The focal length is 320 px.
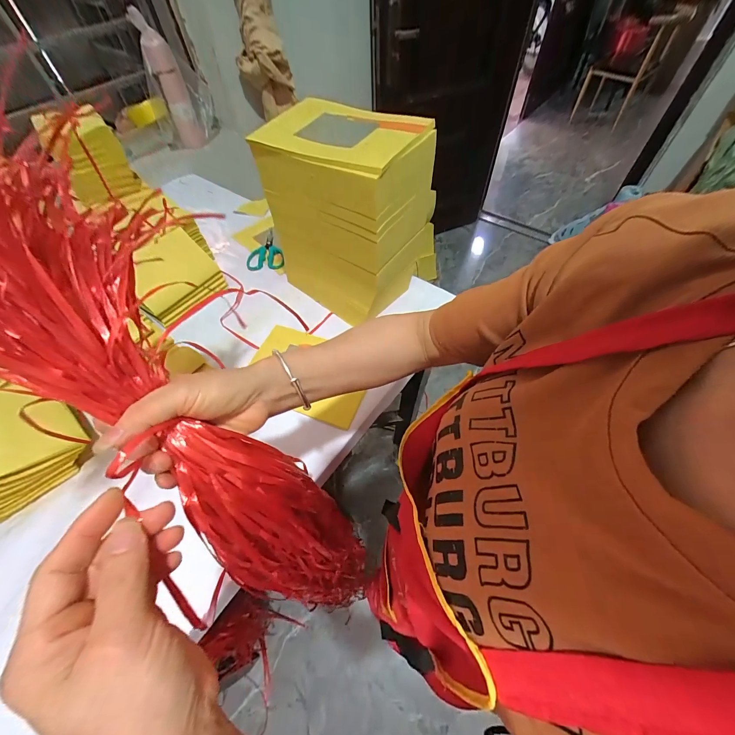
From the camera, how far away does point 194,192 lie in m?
1.05

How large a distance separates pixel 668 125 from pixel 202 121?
2068 millimetres

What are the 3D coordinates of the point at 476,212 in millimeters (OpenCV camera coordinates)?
(865, -1236, 2553)

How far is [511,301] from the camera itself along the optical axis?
0.26m

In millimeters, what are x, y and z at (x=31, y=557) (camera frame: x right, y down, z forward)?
(-509, 287, 485)

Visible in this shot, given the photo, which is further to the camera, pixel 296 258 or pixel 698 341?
pixel 296 258

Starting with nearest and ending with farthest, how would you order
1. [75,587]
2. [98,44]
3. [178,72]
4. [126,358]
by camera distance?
1. [75,587]
2. [126,358]
3. [178,72]
4. [98,44]

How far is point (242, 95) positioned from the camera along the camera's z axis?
3.491 feet

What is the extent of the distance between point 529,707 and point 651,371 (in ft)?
0.55

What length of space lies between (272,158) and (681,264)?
1.625 feet

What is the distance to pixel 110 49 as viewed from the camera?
1.47 meters

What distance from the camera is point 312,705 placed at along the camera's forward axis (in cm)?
99.5

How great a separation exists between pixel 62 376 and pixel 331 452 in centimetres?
38.3

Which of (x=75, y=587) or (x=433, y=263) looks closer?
(x=75, y=587)

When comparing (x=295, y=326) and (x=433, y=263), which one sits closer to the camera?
(x=295, y=326)

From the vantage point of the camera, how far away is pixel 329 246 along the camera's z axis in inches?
21.31

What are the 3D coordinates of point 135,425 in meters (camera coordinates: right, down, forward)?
(-0.150, 0.037, 0.206)

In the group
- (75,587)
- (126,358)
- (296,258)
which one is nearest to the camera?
(75,587)

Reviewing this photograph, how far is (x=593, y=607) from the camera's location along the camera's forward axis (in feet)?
0.44

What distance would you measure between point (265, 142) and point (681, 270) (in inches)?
19.67

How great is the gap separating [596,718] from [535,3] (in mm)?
2879

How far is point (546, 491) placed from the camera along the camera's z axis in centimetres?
16.4

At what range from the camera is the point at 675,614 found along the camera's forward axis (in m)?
0.11
